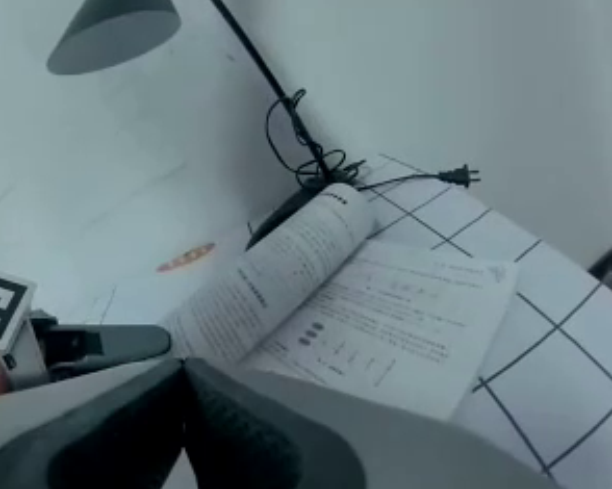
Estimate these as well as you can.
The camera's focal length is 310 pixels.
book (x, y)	[392, 298]
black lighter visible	0
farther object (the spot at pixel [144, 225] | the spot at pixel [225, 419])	spot at pixel [144, 225]
